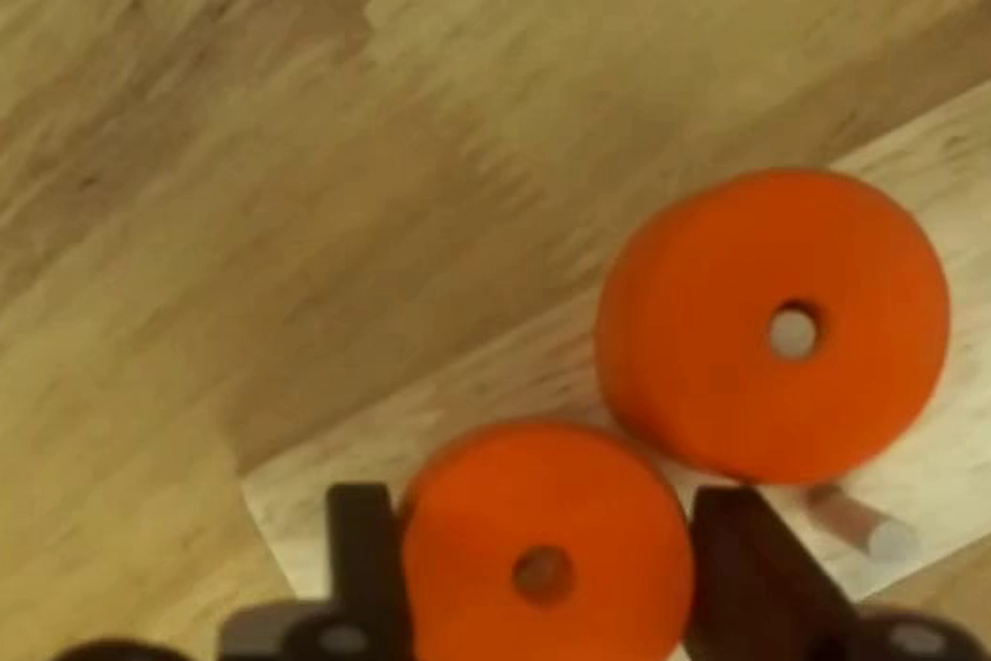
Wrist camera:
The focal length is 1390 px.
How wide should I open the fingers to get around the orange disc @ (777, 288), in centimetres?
3.9
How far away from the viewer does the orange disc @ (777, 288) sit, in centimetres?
16.0
